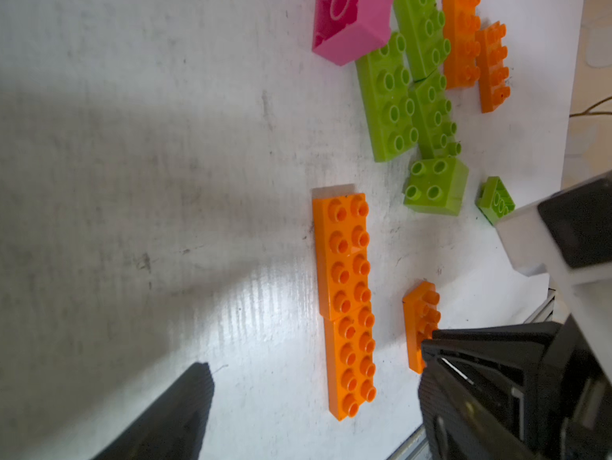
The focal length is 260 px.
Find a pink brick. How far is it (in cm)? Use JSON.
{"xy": [348, 27], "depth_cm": 11.0}
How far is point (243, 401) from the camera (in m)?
0.13
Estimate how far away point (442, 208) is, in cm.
16.8
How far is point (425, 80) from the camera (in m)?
0.17
